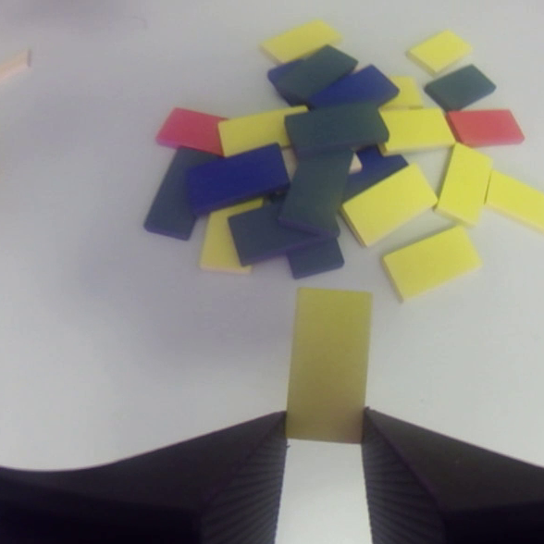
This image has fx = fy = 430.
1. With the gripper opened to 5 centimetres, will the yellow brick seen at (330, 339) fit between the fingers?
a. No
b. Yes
b
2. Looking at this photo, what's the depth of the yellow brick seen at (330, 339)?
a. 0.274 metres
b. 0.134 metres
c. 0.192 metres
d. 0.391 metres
b
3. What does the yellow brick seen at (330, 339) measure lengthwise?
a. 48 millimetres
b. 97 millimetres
a
